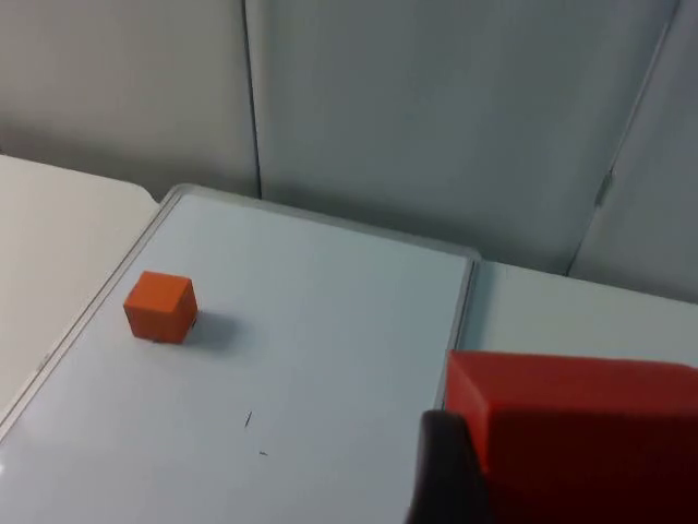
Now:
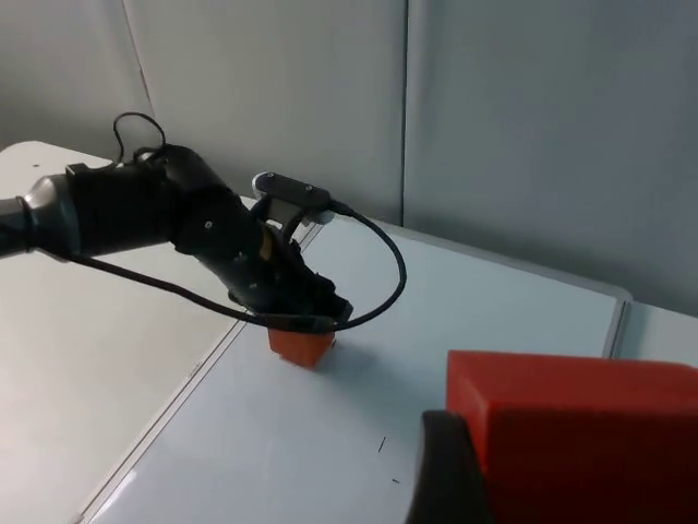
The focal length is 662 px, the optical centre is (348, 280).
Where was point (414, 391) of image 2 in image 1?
[279, 364]
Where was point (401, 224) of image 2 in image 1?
[259, 196]
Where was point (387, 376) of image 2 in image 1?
[251, 352]
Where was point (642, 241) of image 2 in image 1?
[486, 202]
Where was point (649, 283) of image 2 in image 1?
[495, 241]
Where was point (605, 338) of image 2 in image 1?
[457, 297]
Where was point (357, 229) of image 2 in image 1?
[213, 203]
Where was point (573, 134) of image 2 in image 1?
[416, 101]
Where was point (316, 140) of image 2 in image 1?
[162, 110]
